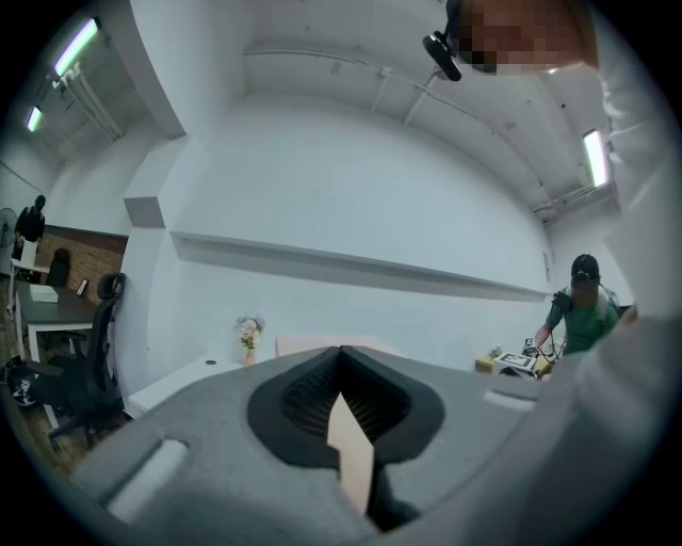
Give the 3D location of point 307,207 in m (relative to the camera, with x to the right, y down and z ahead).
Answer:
(-0.202, -0.388, 0.924)

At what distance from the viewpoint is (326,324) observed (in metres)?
0.990

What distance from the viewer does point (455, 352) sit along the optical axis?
3.793ft

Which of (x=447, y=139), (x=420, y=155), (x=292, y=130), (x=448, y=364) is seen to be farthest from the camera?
(x=447, y=139)

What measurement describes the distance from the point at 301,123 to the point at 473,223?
5.809 feet

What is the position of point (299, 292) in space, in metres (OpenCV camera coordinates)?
(-0.258, 0.135, 0.992)

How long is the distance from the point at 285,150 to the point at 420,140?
1.358 meters

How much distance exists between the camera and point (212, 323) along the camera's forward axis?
84.2 centimetres

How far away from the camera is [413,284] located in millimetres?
1165

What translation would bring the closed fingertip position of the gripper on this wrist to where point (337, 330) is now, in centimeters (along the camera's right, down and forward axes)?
(-3.1, 32.4, 88.7)

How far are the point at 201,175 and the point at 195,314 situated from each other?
956 millimetres

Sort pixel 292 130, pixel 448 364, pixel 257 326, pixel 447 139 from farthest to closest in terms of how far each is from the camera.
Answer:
pixel 447 139 → pixel 448 364 → pixel 292 130 → pixel 257 326

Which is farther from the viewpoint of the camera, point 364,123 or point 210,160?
point 364,123

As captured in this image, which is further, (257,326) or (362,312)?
(362,312)

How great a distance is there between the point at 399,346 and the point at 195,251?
1.587m

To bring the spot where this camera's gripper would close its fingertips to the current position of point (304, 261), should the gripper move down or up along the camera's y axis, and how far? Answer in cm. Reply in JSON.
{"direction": "up", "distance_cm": 11.6}

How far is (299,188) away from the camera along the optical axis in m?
0.937

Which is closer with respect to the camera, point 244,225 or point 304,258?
point 244,225

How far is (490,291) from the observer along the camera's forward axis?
1361 millimetres

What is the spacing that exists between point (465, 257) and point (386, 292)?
29.20 inches

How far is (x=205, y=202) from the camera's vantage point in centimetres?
80.1

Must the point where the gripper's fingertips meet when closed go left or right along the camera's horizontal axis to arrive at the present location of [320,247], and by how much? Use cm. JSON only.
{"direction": "left", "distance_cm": 12.4}

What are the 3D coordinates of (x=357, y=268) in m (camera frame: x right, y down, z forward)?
(0.114, -0.022, 1.096)

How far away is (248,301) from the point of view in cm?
91.8

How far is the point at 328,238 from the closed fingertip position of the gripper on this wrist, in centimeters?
84.8

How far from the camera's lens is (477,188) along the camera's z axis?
1.367m

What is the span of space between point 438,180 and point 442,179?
0.072 meters
